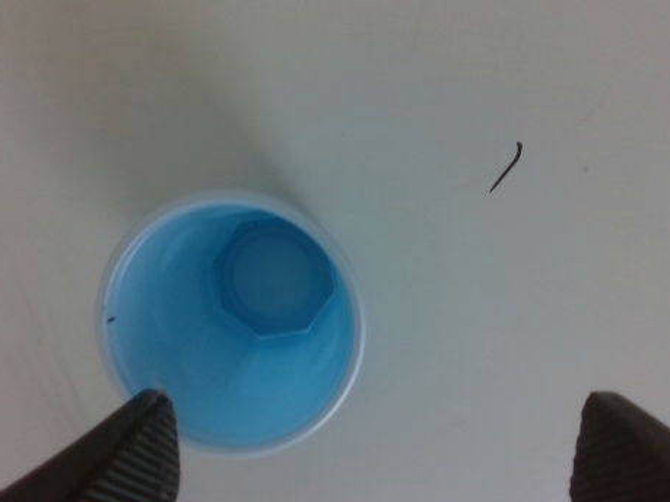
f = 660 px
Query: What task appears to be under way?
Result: Possibly placing an object in a container.
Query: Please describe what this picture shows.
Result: A blue, round, open container with a darker blue, angular-edged object inside it is seen from above on a pale surface, with a small dark mark to the right and dark gripper fingers at the lower edge.
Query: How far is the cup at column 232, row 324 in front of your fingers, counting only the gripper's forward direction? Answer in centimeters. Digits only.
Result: 11.8
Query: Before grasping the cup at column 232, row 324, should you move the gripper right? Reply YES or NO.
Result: NO
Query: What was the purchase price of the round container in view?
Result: The photo does not reveal what the container cost.
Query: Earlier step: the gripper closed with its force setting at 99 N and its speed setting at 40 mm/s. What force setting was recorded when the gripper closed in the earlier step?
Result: The recorded force setting was 99 N.
